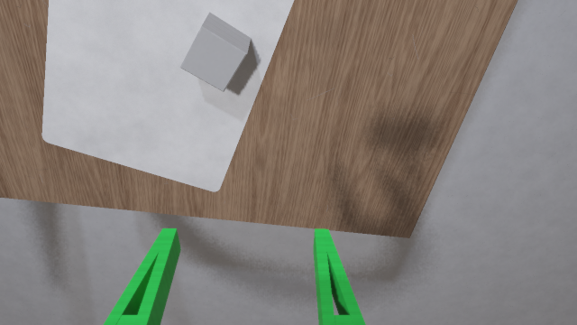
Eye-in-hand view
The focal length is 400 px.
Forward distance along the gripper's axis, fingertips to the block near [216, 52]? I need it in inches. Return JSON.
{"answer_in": 11.2}
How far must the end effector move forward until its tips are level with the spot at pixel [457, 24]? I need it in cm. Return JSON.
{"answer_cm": 33.2}
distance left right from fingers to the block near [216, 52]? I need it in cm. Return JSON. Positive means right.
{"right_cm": -5.3}
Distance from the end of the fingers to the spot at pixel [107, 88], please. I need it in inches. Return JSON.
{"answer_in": 15.7}
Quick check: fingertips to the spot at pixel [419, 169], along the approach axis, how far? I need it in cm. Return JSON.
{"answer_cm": 33.3}
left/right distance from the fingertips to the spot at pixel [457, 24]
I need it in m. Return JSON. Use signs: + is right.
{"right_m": 0.187}
